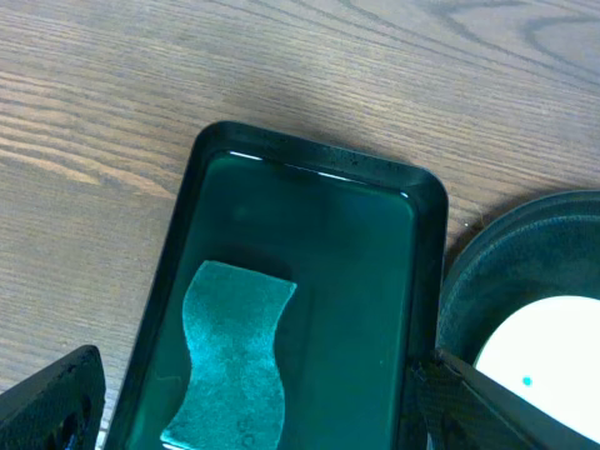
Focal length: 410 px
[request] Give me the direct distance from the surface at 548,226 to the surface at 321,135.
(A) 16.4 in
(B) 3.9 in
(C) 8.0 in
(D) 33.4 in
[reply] C
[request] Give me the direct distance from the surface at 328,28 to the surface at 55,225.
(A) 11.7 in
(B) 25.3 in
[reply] A
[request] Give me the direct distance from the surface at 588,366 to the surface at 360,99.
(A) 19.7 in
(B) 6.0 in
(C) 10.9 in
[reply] C
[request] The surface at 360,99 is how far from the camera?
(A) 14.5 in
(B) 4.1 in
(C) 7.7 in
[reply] A
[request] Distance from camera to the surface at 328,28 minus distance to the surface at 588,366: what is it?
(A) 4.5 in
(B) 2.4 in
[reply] B
